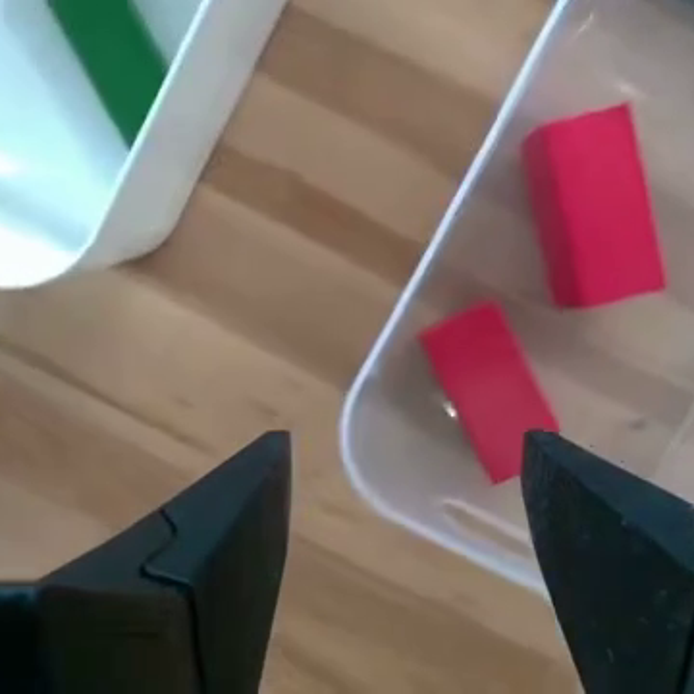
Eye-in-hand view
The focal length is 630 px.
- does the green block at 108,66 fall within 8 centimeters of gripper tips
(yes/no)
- No.
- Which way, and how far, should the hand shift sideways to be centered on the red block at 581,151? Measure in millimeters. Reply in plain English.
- With respect to the gripper tips, the lateral displacement of the red block at 581,151 is 61 millimeters to the right.
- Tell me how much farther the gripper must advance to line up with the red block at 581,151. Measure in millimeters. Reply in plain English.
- In the gripper's forward direction, the gap from the tips to the red block at 581,151 measures 111 millimeters.
